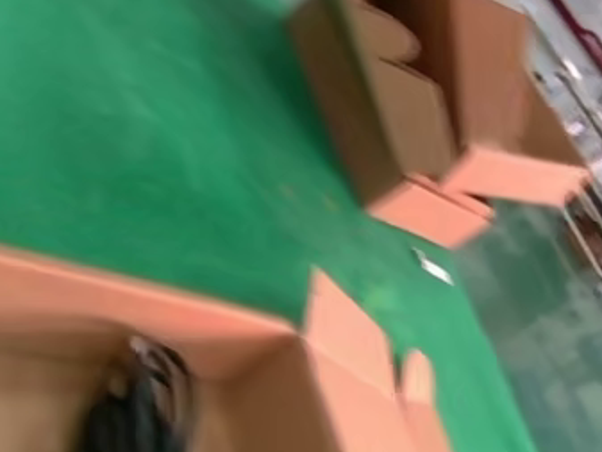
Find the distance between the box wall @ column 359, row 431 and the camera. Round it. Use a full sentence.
Measured from the camera, the box wall @ column 359, row 431 is 34 cm away.

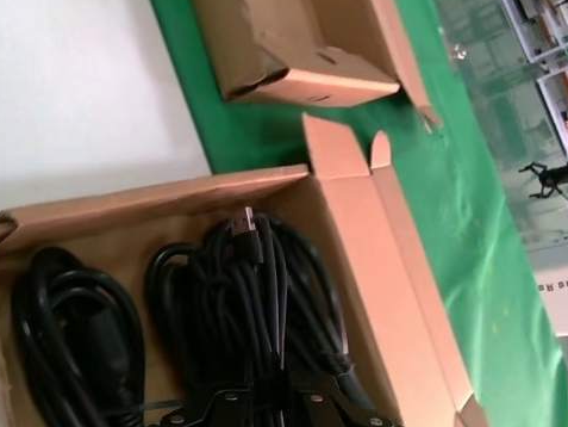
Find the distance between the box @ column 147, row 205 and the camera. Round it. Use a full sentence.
Measured from the camera, the box @ column 147, row 205 is 20 cm away.

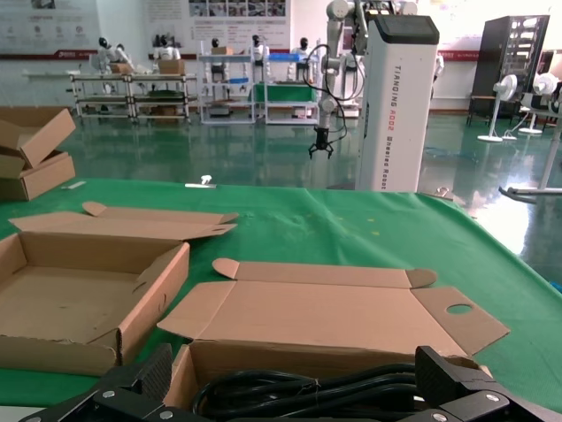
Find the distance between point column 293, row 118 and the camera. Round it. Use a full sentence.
Measured from the camera, point column 293, row 118 is 576 cm away.

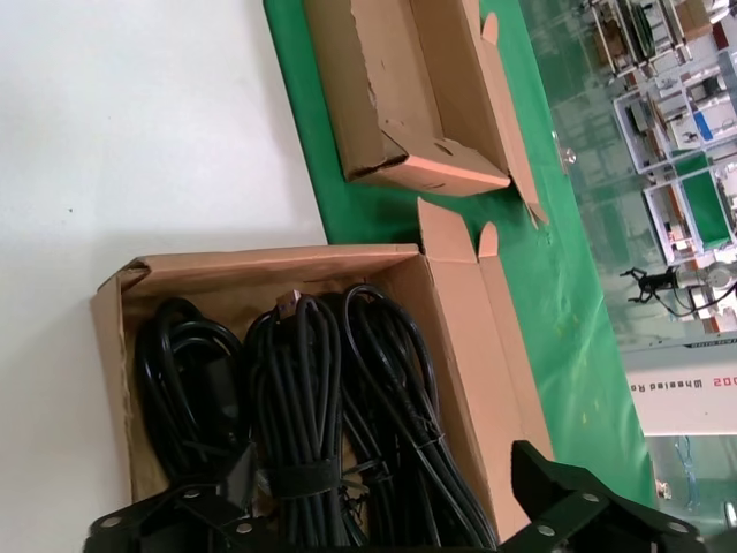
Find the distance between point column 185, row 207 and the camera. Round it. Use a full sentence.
Measured from the camera, point column 185, row 207 is 24 cm away.

